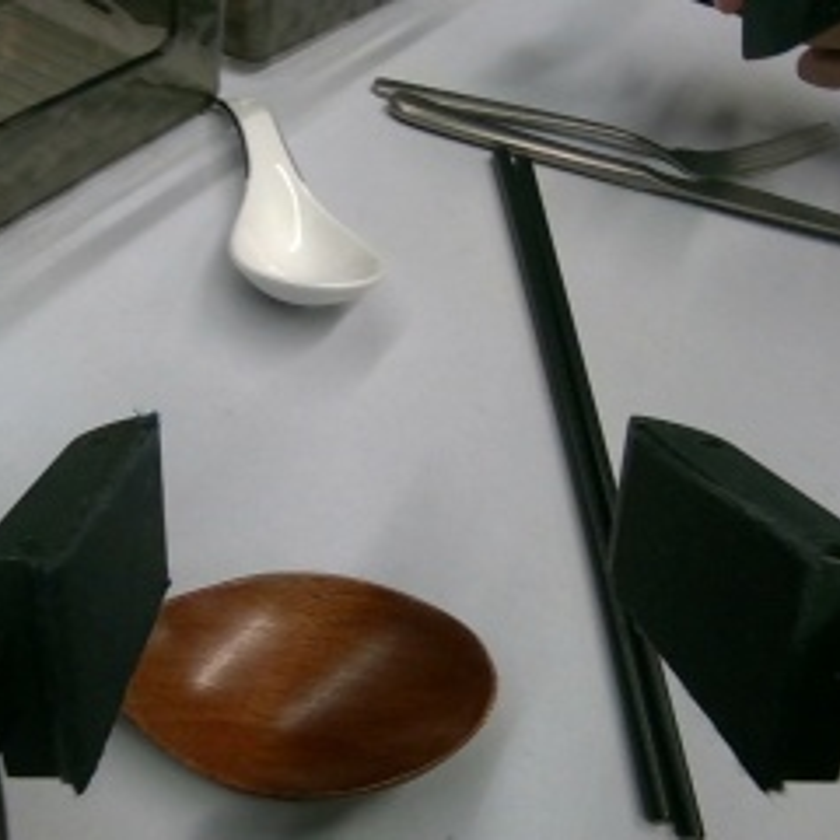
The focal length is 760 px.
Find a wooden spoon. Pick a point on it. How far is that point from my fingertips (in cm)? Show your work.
Where the fingertips would meet: pixel (390, 469), depth ≈ 11.4 cm
Wooden spoon: pixel (313, 687), depth ≈ 14.1 cm
Forward = object depth - fingertip depth = 14.1 - 11.4 = 2.7 cm
Right of the fingertips ≈ -1.2 cm
Down from the fingertips ≈ 4.2 cm
Straight-line distance = √(forward² + right² + down²) = √(2.7² + (-1.2)² + 4.2²) = 5.1 cm
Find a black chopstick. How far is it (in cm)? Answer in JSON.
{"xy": [666, 792], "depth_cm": 14.8}
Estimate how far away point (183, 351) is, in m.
0.204
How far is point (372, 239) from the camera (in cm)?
25.2
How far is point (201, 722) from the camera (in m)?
0.132
